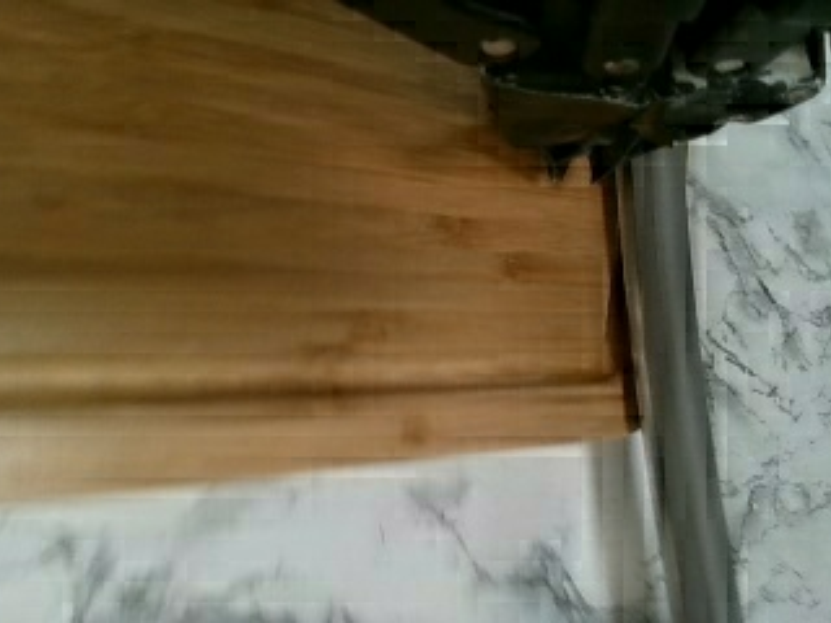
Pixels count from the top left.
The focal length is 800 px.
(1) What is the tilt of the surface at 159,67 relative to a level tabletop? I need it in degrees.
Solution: 3°
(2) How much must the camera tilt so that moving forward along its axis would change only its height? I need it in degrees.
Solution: 32°
